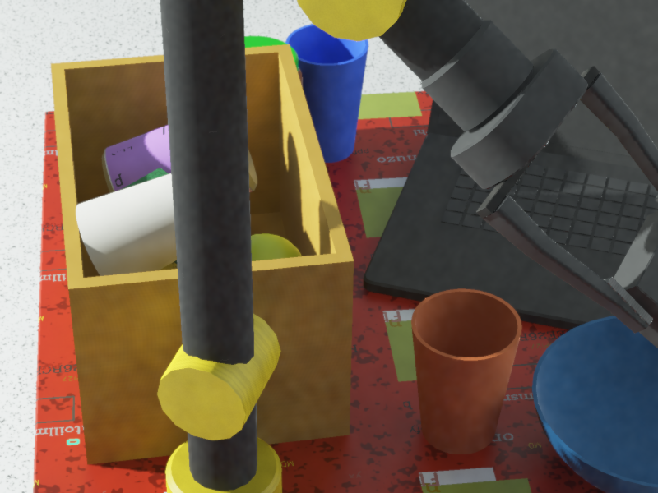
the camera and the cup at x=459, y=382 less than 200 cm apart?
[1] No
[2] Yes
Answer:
[2]
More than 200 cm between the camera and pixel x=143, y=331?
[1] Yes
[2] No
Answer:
[2]
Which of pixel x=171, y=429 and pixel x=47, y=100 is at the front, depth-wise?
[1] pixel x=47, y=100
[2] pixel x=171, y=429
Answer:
[2]
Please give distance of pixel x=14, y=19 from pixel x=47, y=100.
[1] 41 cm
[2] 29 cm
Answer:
[2]
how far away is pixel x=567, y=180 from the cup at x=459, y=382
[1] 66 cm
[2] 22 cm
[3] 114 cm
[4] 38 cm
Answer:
[4]
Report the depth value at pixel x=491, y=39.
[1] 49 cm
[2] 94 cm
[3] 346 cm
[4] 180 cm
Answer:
[2]
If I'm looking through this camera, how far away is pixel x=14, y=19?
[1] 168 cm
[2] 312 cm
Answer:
[2]
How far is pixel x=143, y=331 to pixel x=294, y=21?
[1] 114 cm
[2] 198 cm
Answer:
[2]
